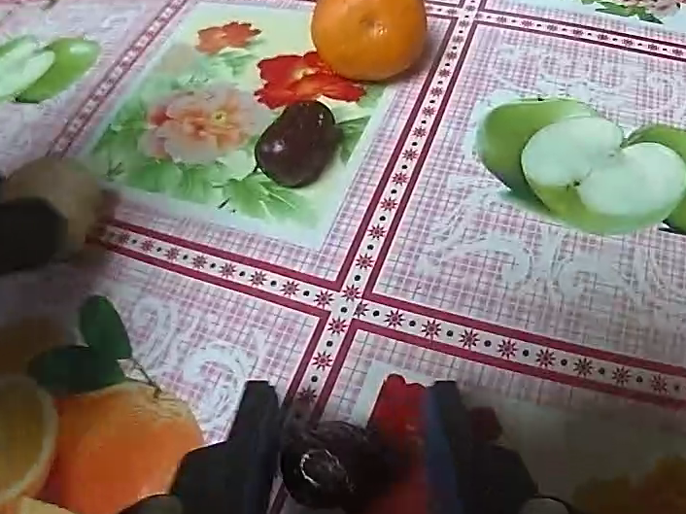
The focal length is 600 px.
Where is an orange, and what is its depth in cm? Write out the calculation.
Position in the image: (369, 40)
Edges: (310, 26), (428, 26)
Apparent size = 428 - 310 = 118 px
Real size ≈ 3.6 cm
Distance = focal length · real size / apparent size = 600 · 3.6 / 118 = 18.3 cm
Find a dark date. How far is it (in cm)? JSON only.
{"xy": [334, 465], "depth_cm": 11.1}
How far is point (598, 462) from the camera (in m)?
0.113
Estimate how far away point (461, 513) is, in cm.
8.2
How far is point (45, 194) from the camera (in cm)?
15.2
